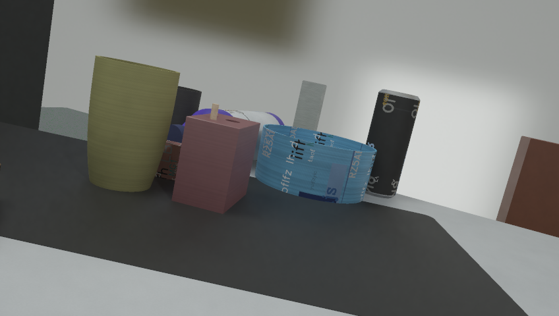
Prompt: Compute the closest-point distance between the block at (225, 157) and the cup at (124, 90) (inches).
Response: Around 0.8 in.

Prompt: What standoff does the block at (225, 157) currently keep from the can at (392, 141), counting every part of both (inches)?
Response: Around 7.5 in.

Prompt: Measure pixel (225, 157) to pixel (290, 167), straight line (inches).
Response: Around 5.3 in.

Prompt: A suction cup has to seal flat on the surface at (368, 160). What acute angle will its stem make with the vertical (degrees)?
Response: Around 88 deg.

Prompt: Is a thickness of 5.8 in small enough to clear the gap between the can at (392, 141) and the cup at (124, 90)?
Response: Yes.

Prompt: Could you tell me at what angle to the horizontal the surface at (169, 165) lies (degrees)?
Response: Around 90 deg.

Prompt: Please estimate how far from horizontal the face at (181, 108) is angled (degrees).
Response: Around 89 deg.

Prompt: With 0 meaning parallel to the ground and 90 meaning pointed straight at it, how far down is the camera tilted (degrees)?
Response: Around 10 deg.

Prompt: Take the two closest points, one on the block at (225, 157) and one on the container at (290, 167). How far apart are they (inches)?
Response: Around 2.2 in.

